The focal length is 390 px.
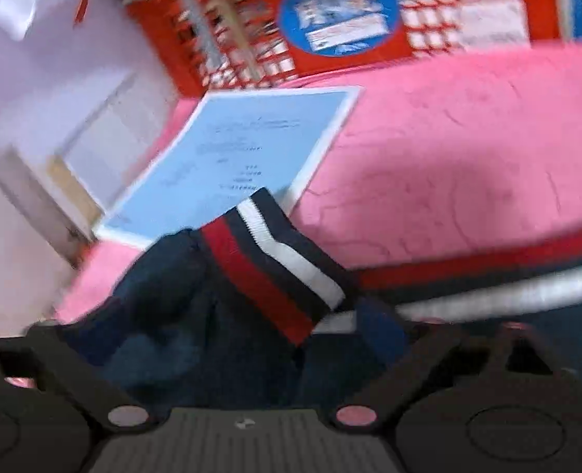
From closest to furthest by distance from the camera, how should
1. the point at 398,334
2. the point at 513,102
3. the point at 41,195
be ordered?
the point at 398,334 < the point at 513,102 < the point at 41,195

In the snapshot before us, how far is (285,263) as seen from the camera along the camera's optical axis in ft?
0.565

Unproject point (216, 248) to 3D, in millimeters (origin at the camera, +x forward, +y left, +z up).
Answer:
(180, 35, -6)

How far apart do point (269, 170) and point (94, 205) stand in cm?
14.9

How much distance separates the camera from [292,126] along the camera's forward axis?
277 millimetres

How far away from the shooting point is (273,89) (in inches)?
12.78

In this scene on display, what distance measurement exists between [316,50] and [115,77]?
0.580 ft

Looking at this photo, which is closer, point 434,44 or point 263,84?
point 434,44

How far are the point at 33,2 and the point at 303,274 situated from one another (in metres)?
0.203

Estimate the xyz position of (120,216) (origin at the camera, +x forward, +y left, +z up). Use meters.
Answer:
(0.277, 0.130, 0.014)

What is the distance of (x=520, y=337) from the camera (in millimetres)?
86

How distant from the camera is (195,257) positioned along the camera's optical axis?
0.176 metres

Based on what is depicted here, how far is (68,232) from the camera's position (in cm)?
26.8

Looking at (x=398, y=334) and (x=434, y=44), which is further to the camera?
(x=434, y=44)

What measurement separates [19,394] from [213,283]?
0.382 feet

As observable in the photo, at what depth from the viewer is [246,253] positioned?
0.177m

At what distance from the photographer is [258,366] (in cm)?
14.7

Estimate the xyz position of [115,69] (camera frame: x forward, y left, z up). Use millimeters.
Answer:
(295, 152, 147)

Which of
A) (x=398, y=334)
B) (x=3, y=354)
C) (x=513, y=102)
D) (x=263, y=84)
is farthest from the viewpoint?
(x=263, y=84)

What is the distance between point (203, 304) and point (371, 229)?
0.287 ft

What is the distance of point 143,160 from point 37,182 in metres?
0.104

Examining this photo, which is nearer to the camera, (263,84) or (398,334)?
(398,334)

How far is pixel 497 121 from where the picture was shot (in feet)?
0.678
